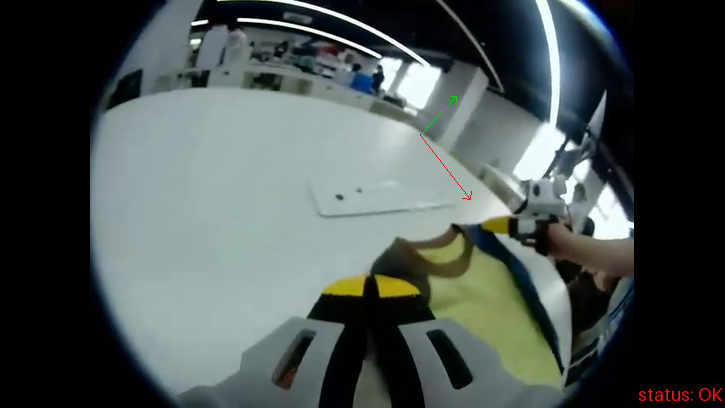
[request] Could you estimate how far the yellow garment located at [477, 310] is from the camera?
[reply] 0.14 m.
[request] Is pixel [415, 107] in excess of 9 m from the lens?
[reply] No.
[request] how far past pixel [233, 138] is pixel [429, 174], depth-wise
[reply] 0.21 m.
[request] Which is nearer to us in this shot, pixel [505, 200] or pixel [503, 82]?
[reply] Pixel [505, 200].
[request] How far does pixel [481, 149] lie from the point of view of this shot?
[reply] 3.75 m.
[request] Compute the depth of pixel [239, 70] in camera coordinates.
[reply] 1.05 m.
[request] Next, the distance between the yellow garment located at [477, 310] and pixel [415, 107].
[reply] 5.16 m.
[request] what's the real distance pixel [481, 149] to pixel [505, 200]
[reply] 2.69 m.
